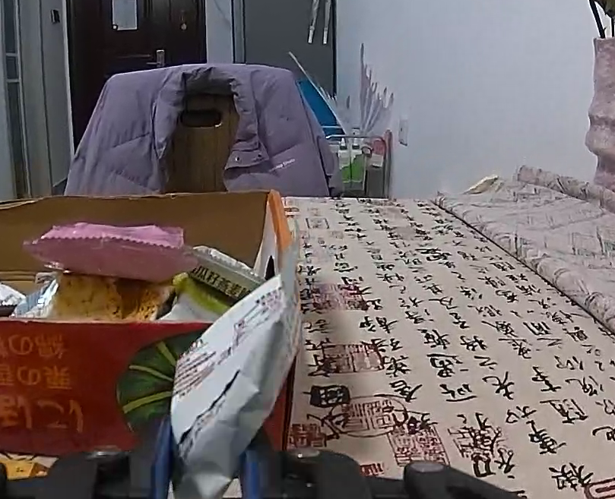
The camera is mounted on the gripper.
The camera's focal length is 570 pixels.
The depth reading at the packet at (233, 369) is 113 millimeters.
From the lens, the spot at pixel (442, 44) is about 1556 millimeters away.
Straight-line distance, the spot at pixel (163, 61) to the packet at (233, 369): 4876 millimeters.
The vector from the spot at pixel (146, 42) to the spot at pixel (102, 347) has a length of 4820 millimeters.
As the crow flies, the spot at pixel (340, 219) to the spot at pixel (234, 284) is 321 millimeters.
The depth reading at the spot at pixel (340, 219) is 634 millimeters.
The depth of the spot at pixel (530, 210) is 677 millimeters.
